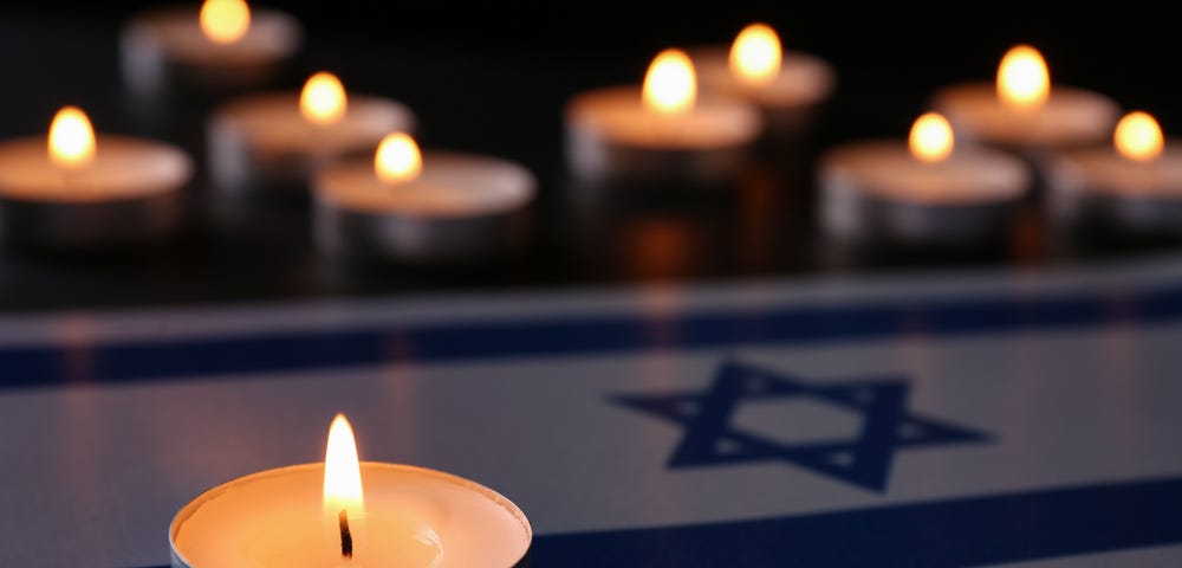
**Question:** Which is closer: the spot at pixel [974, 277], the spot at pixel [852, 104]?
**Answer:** The spot at pixel [974, 277].

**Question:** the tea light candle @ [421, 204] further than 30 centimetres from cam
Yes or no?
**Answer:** Yes.

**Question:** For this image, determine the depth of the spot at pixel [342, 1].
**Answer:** Roughly 64.4 centimetres.

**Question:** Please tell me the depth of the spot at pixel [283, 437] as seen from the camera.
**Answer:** Roughly 38.3 centimetres.

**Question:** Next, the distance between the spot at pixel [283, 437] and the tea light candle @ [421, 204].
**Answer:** Roughly 8.7 centimetres.

